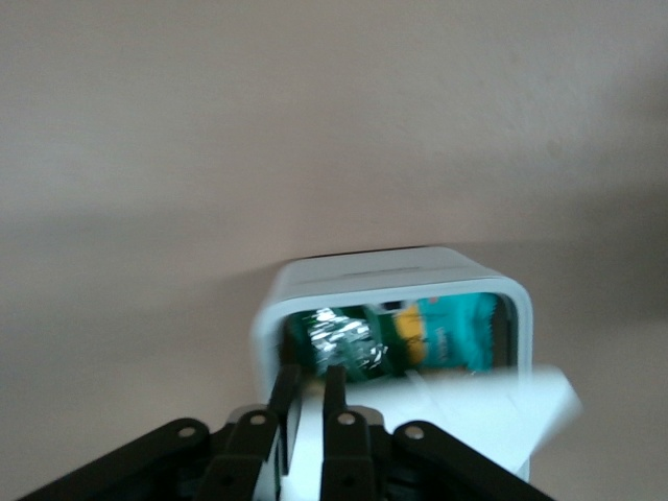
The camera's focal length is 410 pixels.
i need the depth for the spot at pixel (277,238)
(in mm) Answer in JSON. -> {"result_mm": 314}
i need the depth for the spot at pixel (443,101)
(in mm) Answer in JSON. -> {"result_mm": 297}
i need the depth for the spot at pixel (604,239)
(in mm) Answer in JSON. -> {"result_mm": 324}
